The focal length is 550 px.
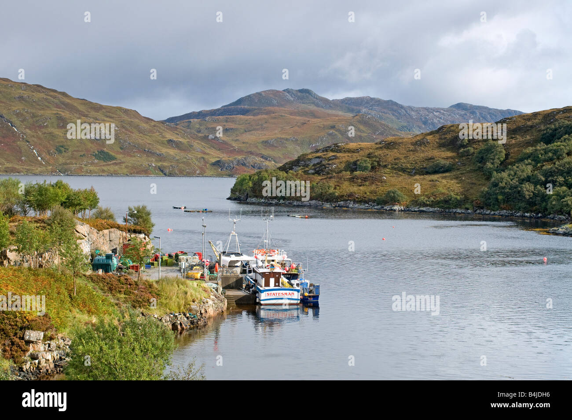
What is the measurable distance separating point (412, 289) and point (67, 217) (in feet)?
132

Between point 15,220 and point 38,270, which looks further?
point 15,220

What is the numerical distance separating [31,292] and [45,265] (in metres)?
9.02

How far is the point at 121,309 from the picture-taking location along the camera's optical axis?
1670 inches

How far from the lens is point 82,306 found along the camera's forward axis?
132 feet

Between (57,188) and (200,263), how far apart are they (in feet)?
84.8

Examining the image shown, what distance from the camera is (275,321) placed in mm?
50781

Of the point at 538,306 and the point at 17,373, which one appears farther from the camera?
the point at 538,306

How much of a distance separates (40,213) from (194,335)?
39104mm

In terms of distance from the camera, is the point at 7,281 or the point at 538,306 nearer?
the point at 7,281

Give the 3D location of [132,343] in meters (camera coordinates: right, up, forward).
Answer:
(-7.94, -6.93, 28.28)

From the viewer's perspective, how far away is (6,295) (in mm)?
36656

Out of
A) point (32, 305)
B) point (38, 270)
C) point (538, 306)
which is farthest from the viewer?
point (538, 306)

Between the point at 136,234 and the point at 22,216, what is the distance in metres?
14.2

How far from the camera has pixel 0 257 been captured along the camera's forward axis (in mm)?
45594

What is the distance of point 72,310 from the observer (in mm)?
38969

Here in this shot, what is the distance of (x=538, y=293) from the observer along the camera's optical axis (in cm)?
6391

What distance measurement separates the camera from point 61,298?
39.6m

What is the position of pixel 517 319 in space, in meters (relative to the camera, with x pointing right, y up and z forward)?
(22.09, -10.41, 52.06)

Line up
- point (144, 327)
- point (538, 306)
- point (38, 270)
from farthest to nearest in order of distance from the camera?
point (538, 306) → point (38, 270) → point (144, 327)

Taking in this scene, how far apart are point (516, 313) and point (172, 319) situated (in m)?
33.8

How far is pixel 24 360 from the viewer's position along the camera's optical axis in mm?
32406
